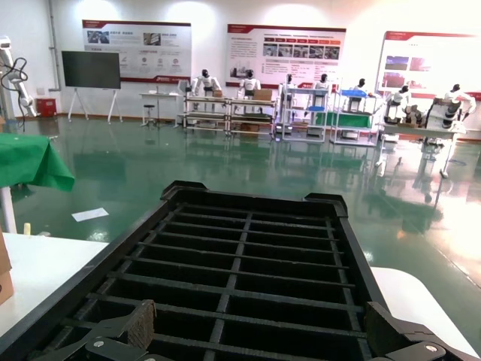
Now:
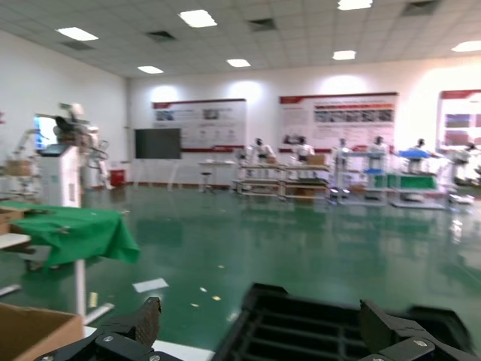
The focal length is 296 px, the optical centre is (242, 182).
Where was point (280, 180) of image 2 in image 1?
[226, 115]
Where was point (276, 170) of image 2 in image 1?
[222, 104]
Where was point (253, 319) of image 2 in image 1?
[173, 209]
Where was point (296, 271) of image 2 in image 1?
hidden
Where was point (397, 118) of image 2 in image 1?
[342, 56]
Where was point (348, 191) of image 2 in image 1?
[291, 127]
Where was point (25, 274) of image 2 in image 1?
out of view
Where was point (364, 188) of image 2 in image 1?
[307, 125]
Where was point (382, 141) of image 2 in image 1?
[327, 78]
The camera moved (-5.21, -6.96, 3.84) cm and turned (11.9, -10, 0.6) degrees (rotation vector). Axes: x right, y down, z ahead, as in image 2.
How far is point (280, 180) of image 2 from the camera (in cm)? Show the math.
Same point in image 1: (226, 115)
Lens distortion: small
With the camera's turn undone = (226, 115) rotated by (-11.9, 10, -0.6) degrees = (277, 177)
Disparity in x = 277 - 280 = -3 px, too small to triangulate
Estimated depth ≈ 734.1 cm
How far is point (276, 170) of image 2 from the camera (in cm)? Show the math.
Same point in image 1: (222, 104)
Lens distortion: small
With the camera's turn undone = (222, 104) rotated by (-11.9, 10, -0.6) degrees = (273, 167)
Disparity in x = 273 - 276 = -3 px, too small to triangulate
Estimated depth ≈ 747.7 cm
